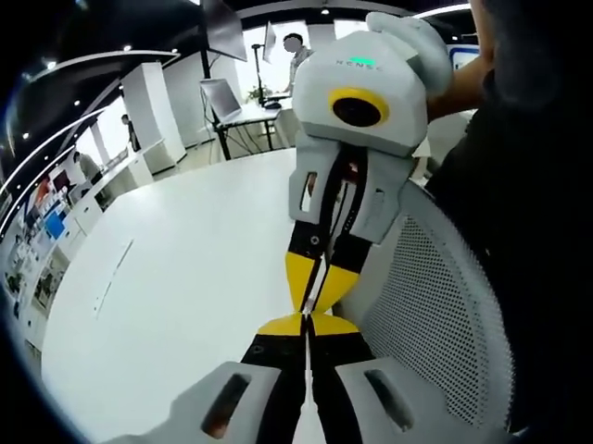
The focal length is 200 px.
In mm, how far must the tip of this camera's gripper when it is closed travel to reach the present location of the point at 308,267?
25

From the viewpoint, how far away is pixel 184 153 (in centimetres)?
388.7

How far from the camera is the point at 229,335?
0.243 meters

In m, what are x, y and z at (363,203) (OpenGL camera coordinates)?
(0.041, 0.013, -0.127)

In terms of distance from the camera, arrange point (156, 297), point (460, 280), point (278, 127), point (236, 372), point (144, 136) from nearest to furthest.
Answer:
point (236, 372) → point (460, 280) → point (156, 297) → point (278, 127) → point (144, 136)

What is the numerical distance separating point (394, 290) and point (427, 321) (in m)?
0.070

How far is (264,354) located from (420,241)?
0.629 ft

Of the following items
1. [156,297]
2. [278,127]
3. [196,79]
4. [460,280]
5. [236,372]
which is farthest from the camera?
[196,79]

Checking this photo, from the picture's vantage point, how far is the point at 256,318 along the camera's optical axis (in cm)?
26.3

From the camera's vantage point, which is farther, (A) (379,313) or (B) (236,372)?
(A) (379,313)

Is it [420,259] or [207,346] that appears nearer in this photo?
[420,259]

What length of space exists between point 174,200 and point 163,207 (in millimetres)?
51

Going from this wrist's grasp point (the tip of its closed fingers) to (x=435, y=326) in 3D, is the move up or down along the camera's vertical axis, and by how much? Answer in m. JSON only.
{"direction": "down", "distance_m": 0.055}

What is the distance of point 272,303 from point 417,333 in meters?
0.208

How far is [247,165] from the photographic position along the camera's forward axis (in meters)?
0.703

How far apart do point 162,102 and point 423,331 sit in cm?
500.8

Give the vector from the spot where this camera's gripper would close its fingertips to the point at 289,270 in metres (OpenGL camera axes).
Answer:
(-0.007, 0.015, -0.019)

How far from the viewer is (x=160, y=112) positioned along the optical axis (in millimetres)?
2865

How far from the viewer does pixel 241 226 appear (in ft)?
1.411

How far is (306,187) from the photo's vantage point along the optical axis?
0.449ft

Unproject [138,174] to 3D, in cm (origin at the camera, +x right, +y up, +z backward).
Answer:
(-248.7, 73.7, -214.5)

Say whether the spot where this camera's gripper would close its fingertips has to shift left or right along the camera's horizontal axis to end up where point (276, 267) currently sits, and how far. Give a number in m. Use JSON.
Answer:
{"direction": "left", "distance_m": 0.042}

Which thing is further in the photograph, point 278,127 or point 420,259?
point 278,127

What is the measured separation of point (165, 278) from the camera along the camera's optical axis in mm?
334

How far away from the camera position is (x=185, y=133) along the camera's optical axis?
12.864ft

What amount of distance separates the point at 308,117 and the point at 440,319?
20.7cm

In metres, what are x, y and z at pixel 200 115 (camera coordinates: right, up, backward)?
(-2.428, 2.575, -3.725)
